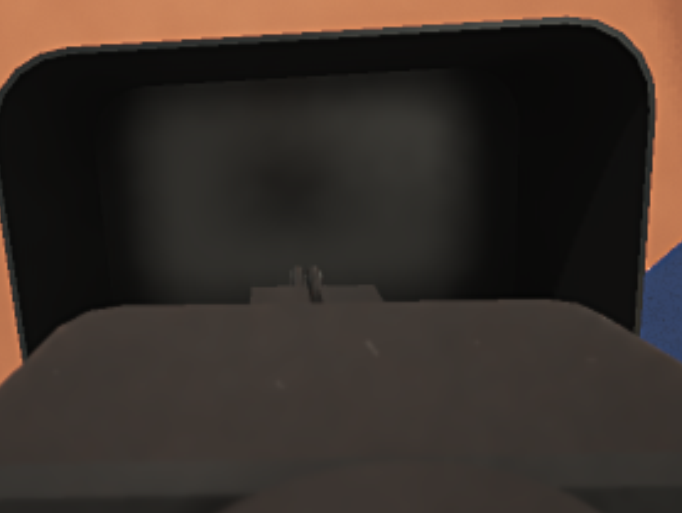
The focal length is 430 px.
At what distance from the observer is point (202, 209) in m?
0.22

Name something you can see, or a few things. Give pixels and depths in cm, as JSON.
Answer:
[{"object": "bin", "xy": [329, 168], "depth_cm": 22.6}]

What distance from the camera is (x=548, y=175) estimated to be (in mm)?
218

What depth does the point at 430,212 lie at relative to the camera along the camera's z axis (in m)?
0.24

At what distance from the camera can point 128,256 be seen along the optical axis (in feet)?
0.73

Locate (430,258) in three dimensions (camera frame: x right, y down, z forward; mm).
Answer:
(46, -2, 249)

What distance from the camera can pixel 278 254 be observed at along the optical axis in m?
0.23

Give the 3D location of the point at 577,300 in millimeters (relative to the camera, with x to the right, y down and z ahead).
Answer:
(100, 16, 210)

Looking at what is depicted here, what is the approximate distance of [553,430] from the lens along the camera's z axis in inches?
1.85

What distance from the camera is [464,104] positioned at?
22.9 cm

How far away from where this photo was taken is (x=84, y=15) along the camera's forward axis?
0.19 m
